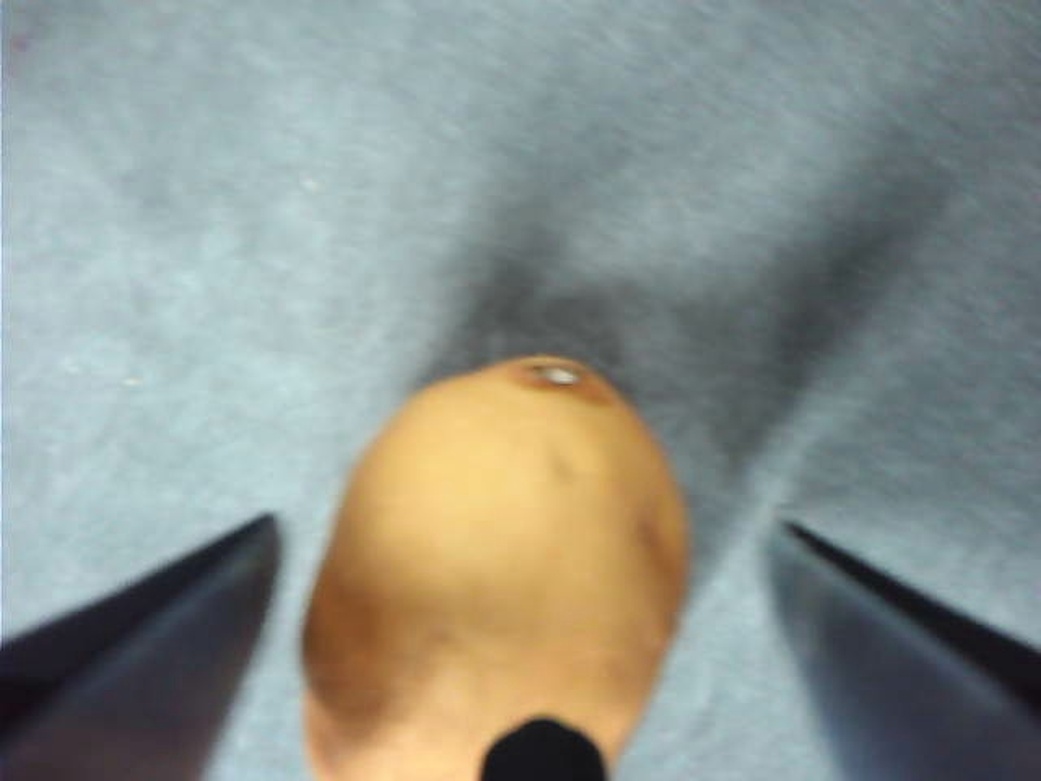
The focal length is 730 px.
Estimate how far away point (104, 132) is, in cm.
14.7
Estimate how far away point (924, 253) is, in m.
0.126
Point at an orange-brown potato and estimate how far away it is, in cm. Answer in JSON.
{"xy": [500, 586], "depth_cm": 9.5}
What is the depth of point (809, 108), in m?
0.123
